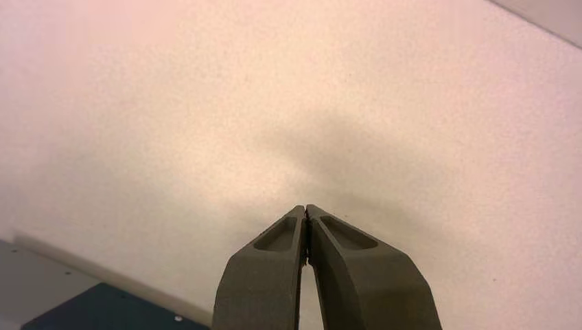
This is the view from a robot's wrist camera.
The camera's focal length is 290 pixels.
| direct distance the surface at (x=421, y=51)–the surface at (x=460, y=38) | 39 millimetres |
| line length the surface at (x=82, y=65) to the surface at (x=150, y=77) | 64 millimetres |
| direct distance the surface at (x=565, y=91)–the surface at (x=99, y=119) | 420 millimetres |
| depth at the surface at (x=82, y=65) | 265 millimetres |
| the surface at (x=150, y=77) distance from viewpoint | 264 millimetres |
